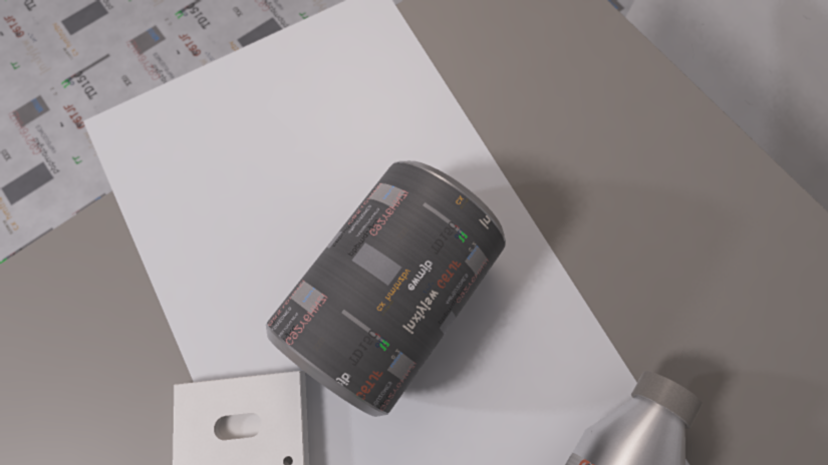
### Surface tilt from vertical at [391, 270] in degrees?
86°.

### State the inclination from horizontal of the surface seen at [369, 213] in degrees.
40°.

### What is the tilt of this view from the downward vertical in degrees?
16°.

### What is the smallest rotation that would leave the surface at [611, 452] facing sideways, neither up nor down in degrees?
48°.

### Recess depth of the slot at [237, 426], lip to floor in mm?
6 millimetres.

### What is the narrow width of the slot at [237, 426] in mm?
12 millimetres.

